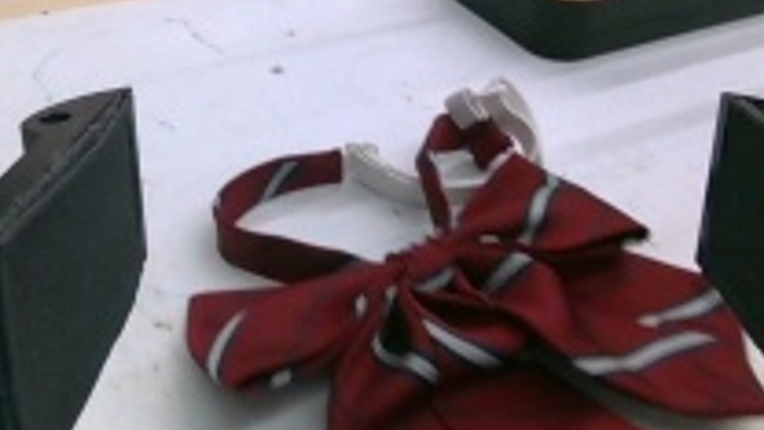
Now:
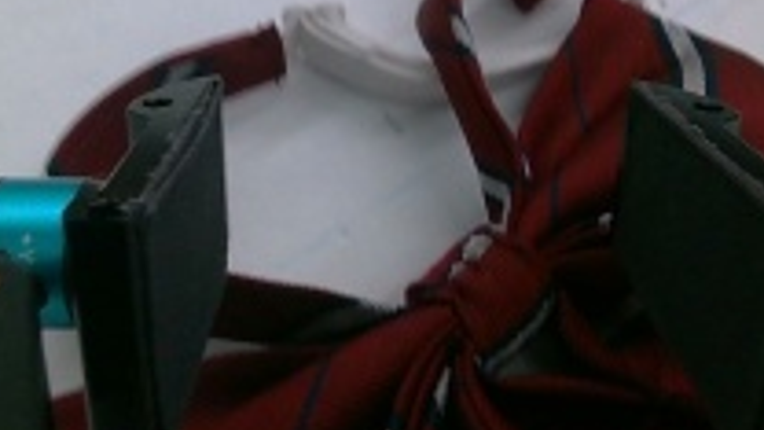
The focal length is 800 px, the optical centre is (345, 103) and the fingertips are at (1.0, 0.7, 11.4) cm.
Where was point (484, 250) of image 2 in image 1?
[423, 243]
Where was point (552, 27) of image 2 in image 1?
[490, 172]
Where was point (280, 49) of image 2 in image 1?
[341, 163]
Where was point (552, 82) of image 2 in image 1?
[481, 194]
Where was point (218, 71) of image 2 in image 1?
[306, 170]
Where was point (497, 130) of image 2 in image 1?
[444, 205]
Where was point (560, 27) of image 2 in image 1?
[492, 171]
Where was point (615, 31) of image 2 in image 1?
[520, 174]
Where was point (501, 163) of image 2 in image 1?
[442, 218]
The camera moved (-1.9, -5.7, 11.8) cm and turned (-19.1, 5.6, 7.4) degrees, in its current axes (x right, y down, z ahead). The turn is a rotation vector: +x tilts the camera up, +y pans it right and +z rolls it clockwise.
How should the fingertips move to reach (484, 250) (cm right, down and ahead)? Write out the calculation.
In image 1: (423, 243)
Lens distortion: small
With the camera's turn undone = (423, 243) rotated by (19.1, -5.6, -7.4) degrees = (344, -32)
Shift in y = -32 − 250 = -282 px
Pixels from centre = -32 − 103 = -135 px
Depth = (focal length × move down − pixels from centre × move ahead) / shift = (800 × (-5.7) − (-135) × 11.8) / (-282) = (-4560 − (-1593)) / (-282) = -2967 / (-282) = 10.5 cm
Right of the camera = (x − centre x) × depth / focal length = (484 − 345) × 10.5 / 800 = 1.8 cm
Down from the camera = (y − centre y) × depth / focal length = (250 − 103) × 10.5 / 800 = 1.9 cm
From the fingertips = (right, down, depth) − fingertips = (1.8, 1.9, 10.5) − (1.0, 0.7, 11.4) = (0.8, 1.2, -0.9) cm
Would the fingertips close on that exact spot? yes
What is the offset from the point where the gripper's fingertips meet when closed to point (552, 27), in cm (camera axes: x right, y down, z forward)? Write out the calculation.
In image 1: (490, 172)
Lens distortion: small
With the camera's turn undone = (490, 172) rotated by (19.1, -5.6, -7.4) degrees = (403, -112)
Shift in x = 403 − 552 = -149 px
Pixels from centre = 403 − 345 = 58 px
Depth = (focal length × move right − pixels from centre × move ahead) / shift = (800 × (-1.9) − 58 × 11.8) / (-149) = (-1520 − 684.4) / (-149) = -2204.4 / (-149) = 14.8 cm
Right of the camera = (x − centre x) × depth / focal length = (552 − 345) × 14.8 / 800 = 3.8 cm
Down from the camera = (y − centre y) × depth / focal length = (27 − 103) × 14.8 / 800 = -1.4 cm
From the fingertips = (right, down, depth) − fingertips = (3.8, -1.4, 14.8) − (1.0, 0.7, 11.4) = (2.8, -2.1, 3.4) cm
Would the fingertips close on that exact spot? no
